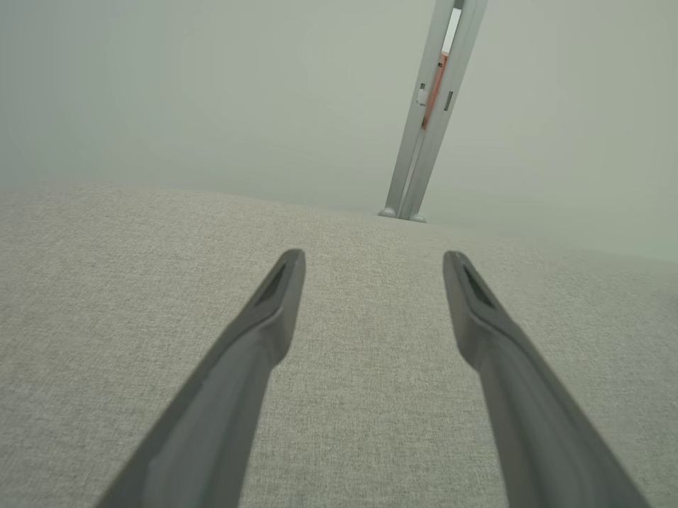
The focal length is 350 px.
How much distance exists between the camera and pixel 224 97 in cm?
62.5

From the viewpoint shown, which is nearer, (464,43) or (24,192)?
(24,192)

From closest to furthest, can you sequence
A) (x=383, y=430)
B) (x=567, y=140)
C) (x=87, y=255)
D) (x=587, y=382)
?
1. (x=383, y=430)
2. (x=587, y=382)
3. (x=87, y=255)
4. (x=567, y=140)

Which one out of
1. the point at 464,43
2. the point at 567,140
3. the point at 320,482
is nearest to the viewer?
the point at 320,482

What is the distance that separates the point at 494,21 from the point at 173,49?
1.797ft

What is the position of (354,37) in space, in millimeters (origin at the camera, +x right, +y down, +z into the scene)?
(27, -370, 571)

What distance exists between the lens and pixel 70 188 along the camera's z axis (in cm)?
38.2

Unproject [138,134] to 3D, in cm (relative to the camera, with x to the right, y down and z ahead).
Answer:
(-38.0, -22.7, 66.0)

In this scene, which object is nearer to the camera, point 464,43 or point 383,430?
point 383,430

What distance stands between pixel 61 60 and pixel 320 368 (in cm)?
71.6

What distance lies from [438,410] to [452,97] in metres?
0.581

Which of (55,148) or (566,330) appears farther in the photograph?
(55,148)

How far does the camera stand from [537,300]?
322 millimetres

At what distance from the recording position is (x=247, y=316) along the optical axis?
3.20 inches

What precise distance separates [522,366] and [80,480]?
0.199 metres

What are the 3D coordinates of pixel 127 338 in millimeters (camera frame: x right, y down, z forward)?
(-132, 53, 223)

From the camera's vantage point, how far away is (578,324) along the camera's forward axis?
301 mm

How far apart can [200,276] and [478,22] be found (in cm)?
59.9

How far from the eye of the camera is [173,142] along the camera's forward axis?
670 millimetres

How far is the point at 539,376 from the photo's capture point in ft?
0.209

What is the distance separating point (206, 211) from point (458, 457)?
318 mm

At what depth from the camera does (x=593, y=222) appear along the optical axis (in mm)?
763

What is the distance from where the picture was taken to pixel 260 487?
16.9 centimetres
